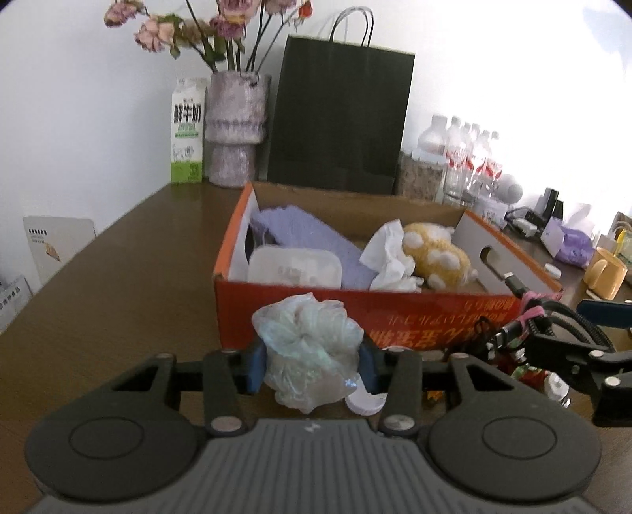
Prompt: Distance of the crumpled white tissue at pixel x=389, y=253 from the lens? Give it in mm. Number only.
Response: 310

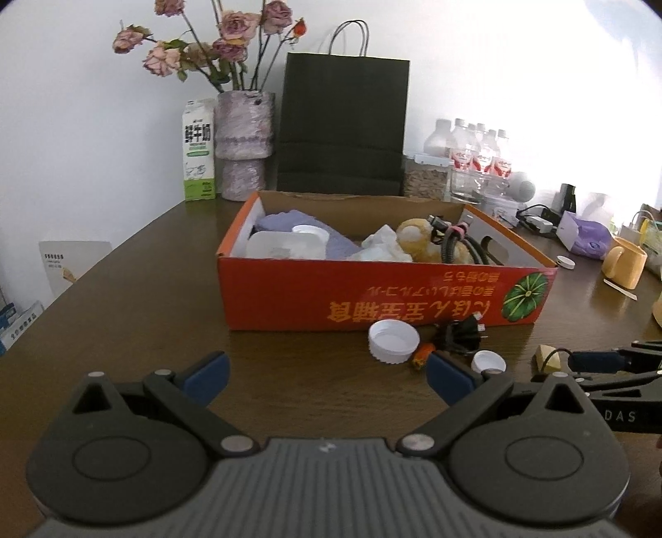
Prompt: Distance of the black paper bag at pixel x=344, y=124 from the lens? Give it in mm. Number only.
Response: 563

